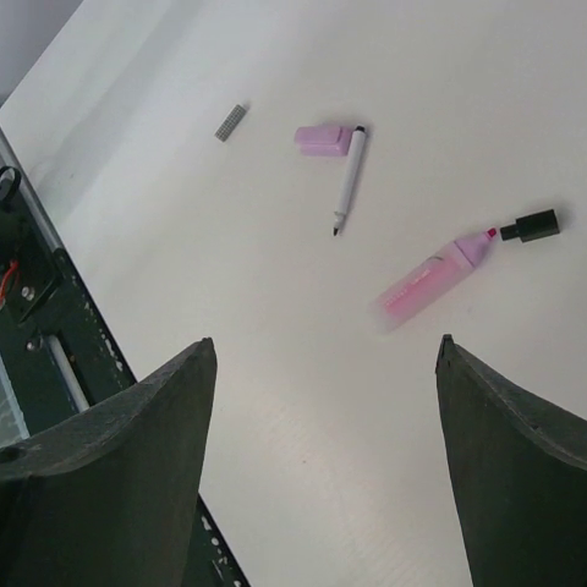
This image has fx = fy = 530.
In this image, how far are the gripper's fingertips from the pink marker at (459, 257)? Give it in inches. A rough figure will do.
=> 8 inches.
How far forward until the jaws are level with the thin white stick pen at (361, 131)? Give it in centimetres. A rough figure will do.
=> 27 centimetres.
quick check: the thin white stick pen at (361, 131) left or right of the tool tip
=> Right.
